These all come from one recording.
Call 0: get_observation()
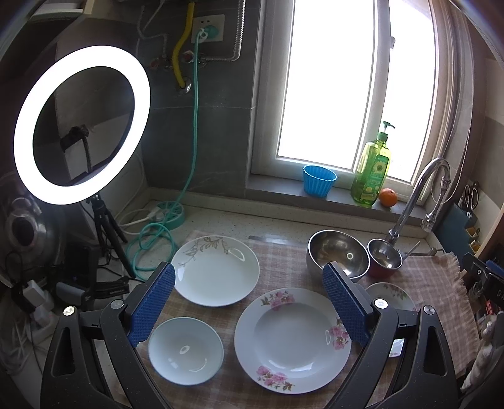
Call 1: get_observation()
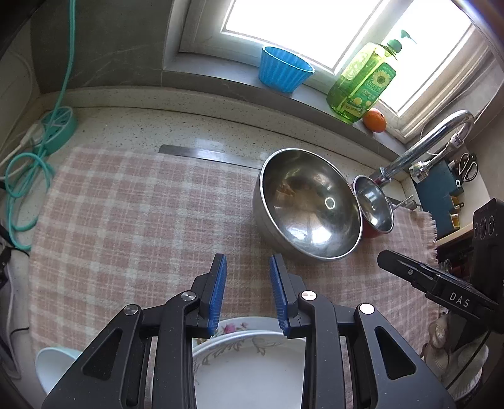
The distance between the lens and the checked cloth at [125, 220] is 194 millimeters.
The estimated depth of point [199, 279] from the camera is 94 millimeters.
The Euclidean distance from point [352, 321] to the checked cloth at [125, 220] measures 231 millimeters.
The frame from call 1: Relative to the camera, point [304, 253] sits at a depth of 168 millimeters.
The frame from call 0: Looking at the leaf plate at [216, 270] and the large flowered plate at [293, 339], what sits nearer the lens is the large flowered plate.
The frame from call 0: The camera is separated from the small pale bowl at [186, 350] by 231 millimeters.
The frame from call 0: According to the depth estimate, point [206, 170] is 568 millimeters from the camera.
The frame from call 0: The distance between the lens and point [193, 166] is 462 millimeters.
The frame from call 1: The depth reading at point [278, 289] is 85 millimeters.
